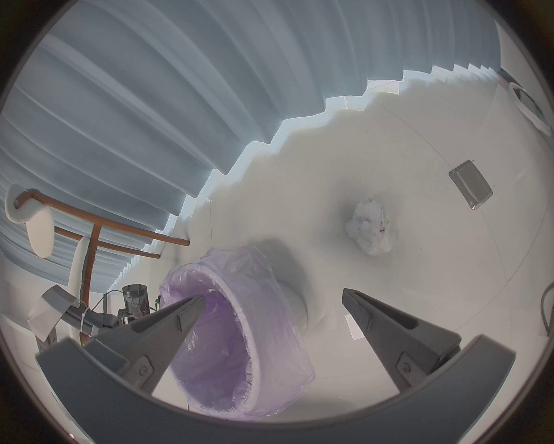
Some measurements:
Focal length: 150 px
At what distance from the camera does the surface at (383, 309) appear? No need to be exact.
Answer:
about 2 inches
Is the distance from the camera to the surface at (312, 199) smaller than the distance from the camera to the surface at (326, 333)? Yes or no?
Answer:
no
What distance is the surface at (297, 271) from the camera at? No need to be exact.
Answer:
about 14 inches
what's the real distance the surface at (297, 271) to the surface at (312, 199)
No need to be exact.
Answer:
about 8 inches
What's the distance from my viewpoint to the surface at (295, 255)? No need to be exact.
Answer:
about 15 inches
